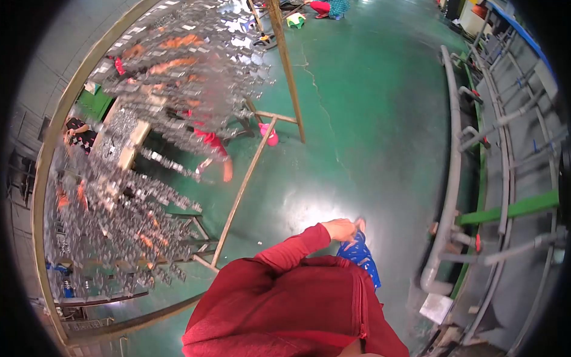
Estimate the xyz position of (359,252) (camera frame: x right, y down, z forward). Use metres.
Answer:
(0.295, 0.297, 0.664)

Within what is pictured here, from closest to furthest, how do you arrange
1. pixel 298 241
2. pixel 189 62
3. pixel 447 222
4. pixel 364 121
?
pixel 298 241
pixel 189 62
pixel 447 222
pixel 364 121

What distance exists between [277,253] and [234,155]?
1361mm

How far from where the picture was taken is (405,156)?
4.449 feet

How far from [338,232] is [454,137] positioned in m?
1.572

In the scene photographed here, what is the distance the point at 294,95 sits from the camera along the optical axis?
950 mm

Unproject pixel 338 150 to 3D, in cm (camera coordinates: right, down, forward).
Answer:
(44.2, -23.7, 150.7)

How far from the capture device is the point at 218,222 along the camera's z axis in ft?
4.955

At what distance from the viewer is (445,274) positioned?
923 mm

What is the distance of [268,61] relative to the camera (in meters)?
1.936

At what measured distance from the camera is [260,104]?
1717 millimetres

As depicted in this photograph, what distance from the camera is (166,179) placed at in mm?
1643

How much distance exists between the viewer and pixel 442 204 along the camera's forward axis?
3.798ft

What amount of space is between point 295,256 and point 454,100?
2145 mm

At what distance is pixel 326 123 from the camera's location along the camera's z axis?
158.0 centimetres

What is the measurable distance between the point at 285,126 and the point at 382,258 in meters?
1.381

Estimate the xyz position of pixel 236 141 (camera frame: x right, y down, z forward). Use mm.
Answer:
(-458, -350, 1690)

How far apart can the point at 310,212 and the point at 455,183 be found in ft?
4.097

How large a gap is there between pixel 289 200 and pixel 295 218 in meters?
0.161

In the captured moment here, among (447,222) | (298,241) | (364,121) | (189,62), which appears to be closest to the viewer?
(298,241)

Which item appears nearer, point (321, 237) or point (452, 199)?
point (321, 237)

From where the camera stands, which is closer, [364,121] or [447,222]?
[447,222]
